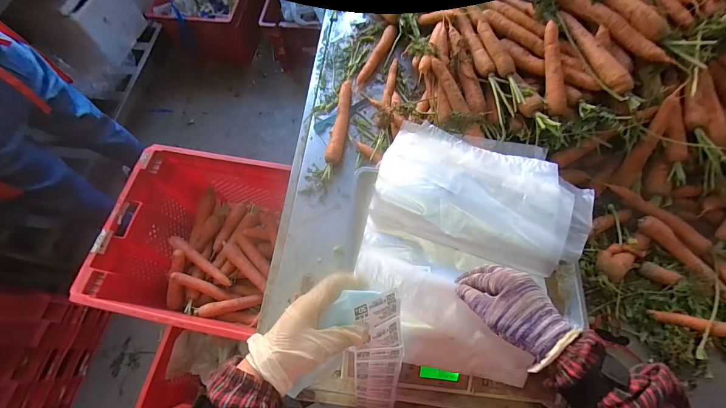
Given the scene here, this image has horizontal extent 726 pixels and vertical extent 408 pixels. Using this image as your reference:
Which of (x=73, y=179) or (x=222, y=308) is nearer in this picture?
(x=222, y=308)

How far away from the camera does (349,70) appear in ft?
2.616

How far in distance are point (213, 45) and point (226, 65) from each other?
10.8 centimetres

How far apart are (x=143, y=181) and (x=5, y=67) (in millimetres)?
418

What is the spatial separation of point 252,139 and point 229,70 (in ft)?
1.455

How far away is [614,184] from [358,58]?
1.968ft

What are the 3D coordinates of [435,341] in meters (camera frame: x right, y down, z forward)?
(0.096, 0.183, 0.454)

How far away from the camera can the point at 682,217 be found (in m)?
0.616

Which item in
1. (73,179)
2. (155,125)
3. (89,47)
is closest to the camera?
(73,179)

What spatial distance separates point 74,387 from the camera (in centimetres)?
123.7

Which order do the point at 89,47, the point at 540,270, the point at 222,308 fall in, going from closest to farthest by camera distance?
the point at 540,270
the point at 222,308
the point at 89,47

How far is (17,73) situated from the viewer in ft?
2.883

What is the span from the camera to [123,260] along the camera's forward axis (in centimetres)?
85.9

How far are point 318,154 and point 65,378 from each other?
4.247 ft

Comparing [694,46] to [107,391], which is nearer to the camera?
[694,46]

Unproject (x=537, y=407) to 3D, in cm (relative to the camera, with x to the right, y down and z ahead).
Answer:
(26.0, 30.5, 51.0)

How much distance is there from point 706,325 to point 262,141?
161.1cm

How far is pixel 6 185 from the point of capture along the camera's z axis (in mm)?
920

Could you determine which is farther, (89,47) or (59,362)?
(89,47)

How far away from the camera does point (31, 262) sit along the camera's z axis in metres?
1.250

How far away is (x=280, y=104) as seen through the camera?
1782mm

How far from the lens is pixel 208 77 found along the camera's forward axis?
5.866 feet

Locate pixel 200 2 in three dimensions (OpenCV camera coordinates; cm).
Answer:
(-87.9, -108.9, 184.4)
